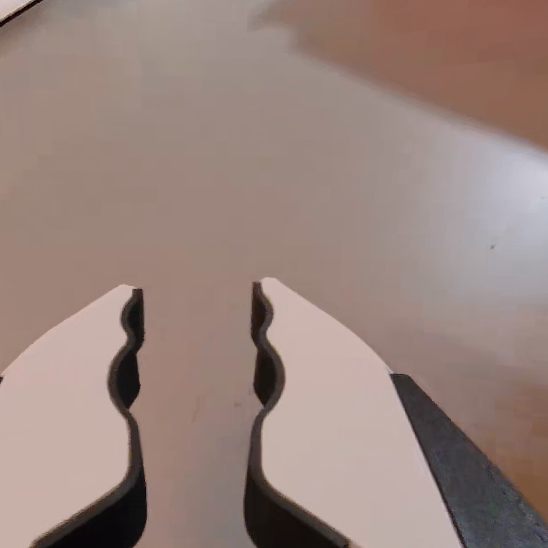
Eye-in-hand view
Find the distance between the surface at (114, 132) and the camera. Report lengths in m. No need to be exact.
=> 0.27 metres
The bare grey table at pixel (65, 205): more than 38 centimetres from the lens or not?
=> no
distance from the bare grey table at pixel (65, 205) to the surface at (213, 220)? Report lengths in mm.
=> 82 millimetres
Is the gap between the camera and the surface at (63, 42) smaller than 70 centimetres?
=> yes
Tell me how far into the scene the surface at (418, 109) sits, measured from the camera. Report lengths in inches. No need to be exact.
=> 11 inches
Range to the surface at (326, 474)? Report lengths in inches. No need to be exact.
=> 3 inches
